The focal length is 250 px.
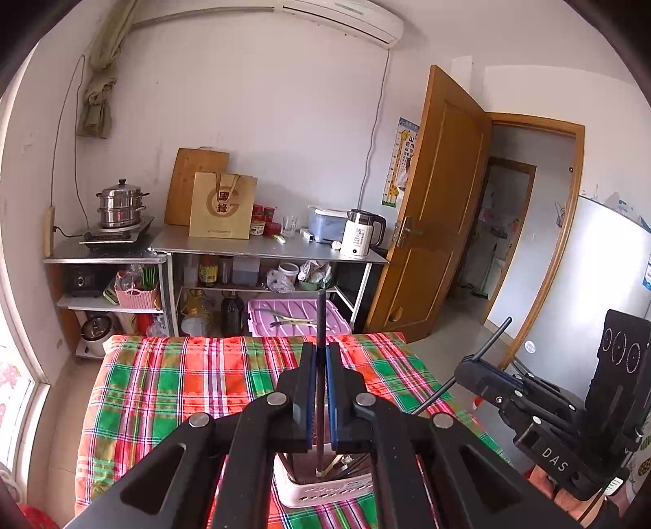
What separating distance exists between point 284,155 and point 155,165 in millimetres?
780

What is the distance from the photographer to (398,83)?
1305mm

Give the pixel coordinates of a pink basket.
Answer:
[326,485]

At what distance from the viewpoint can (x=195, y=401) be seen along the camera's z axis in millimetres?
378

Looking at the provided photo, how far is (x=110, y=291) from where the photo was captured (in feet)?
2.934

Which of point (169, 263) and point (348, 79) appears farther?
point (348, 79)

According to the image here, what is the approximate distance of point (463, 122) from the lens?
117.4 cm

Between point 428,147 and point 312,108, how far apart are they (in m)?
0.733

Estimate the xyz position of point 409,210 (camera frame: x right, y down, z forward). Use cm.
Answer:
(48.9, -41.3, 129.8)

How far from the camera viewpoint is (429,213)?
1381mm

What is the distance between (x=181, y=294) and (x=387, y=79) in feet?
6.504

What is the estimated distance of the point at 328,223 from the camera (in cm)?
141.1

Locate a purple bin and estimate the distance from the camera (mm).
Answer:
(296, 309), 1482 mm

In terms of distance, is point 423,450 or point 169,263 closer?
point 423,450

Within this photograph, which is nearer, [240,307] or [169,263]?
[169,263]

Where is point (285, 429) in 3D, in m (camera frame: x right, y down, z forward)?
(-0.012, 0.046, 0.069)

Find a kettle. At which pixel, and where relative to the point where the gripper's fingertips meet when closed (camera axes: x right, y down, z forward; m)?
[359,233], offset (0.189, -0.293, 1.109)

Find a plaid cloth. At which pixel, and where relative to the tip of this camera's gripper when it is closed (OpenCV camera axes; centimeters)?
(171, 390), offset (-28.6, 16.5, 24.8)

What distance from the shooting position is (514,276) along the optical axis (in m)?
2.226

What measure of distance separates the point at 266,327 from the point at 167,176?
41.12 inches

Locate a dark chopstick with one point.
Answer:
[321,321]

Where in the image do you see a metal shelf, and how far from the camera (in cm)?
(261, 248), 116.9 cm

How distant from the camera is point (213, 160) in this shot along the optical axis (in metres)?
1.178
